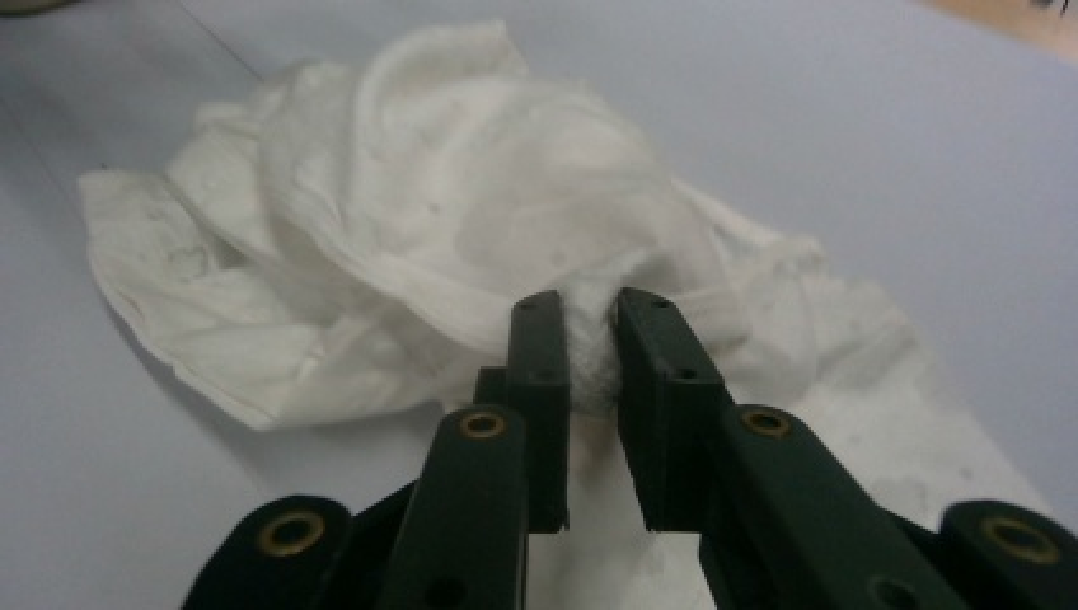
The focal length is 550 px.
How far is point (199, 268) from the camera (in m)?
0.188
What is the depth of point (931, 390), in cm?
17.2
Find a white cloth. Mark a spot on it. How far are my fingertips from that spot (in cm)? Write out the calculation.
Where the fingertips would meet: pixel (581, 336), depth ≈ 11.2 cm
White cloth: pixel (428, 184), depth ≈ 13.5 cm
Ahead = object depth - fingertip depth = 13.5 - 11.2 = 2.3 cm
Right of the fingertips ≈ -3.6 cm
Down from the fingertips ≈ -3.6 cm
Distance = sqrt(ahead^2 + right^2 + down^2) = sqrt(2.3^2 + (-3.6)^2 + (-3.6)^2) = 5.6 cm
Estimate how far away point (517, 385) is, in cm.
7.7
